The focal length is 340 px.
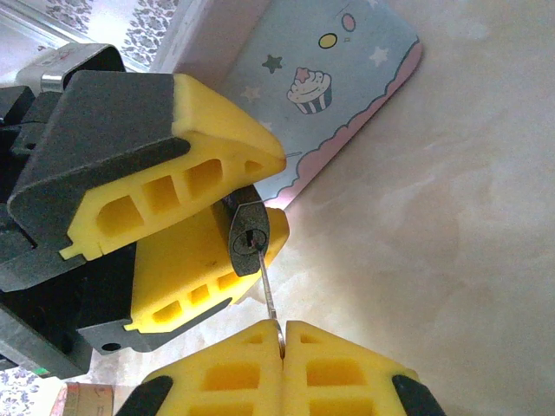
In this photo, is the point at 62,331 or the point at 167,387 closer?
the point at 167,387

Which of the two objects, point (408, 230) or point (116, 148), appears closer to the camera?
point (116, 148)

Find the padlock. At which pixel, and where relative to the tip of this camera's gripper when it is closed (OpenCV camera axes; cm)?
(240, 225), offset (-1.1, -3.1, 0.5)

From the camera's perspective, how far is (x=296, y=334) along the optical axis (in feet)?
0.268

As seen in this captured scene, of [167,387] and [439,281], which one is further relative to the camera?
[439,281]

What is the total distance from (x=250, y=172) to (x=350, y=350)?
0.052 meters

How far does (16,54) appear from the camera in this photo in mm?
629

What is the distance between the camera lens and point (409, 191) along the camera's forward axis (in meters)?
0.113

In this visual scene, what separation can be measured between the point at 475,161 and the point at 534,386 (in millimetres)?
58

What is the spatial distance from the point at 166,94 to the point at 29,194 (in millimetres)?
44

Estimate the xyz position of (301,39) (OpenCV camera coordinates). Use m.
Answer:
(0.008, -0.059, 0.116)

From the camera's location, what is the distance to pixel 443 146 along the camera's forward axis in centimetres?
10.8

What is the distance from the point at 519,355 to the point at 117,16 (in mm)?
742

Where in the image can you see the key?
[268, 292]

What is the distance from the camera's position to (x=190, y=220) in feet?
0.398

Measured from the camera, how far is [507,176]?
8.9 centimetres

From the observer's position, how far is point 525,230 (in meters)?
0.081

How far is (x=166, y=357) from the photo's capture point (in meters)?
0.243

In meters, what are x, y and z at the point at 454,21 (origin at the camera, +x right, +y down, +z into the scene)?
(0.063, -0.068, 0.121)
